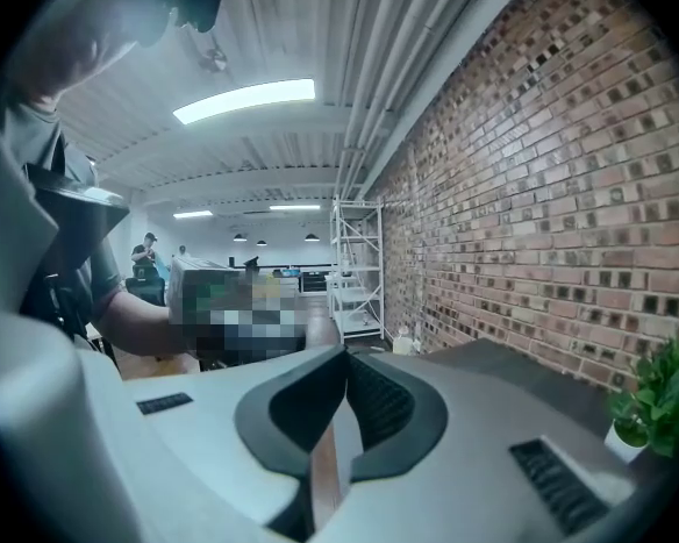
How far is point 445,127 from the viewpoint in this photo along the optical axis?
829mm

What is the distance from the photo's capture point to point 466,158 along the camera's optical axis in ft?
2.432

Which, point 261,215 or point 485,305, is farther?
point 261,215

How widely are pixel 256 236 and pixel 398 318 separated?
4249 millimetres

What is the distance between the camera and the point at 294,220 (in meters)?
4.554

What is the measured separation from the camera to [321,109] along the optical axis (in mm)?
1540

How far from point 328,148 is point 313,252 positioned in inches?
109.34

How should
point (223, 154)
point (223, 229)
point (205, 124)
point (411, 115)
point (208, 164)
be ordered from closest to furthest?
point (411, 115)
point (205, 124)
point (223, 154)
point (208, 164)
point (223, 229)

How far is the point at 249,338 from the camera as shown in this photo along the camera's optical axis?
15.0 cm

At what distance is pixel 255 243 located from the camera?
4585mm

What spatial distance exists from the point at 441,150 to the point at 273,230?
4.413m

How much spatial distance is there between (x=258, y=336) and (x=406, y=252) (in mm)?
1707

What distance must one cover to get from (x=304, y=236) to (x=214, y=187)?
97.88 inches

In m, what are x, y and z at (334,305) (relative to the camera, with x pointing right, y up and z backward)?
(-0.099, -0.633, -3.258)

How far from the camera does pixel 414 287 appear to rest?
5.027 ft

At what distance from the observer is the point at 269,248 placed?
4635 mm

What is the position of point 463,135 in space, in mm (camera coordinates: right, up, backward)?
(724, 787, -712)

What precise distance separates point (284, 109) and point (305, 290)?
13.667 ft

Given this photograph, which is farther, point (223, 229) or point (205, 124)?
point (223, 229)

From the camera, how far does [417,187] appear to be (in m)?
1.320

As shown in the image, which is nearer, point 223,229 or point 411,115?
point 411,115

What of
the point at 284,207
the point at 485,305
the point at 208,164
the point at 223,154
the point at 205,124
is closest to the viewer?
the point at 485,305

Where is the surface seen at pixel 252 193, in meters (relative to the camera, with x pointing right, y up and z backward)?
(-2.258, 1.983, -4.017)
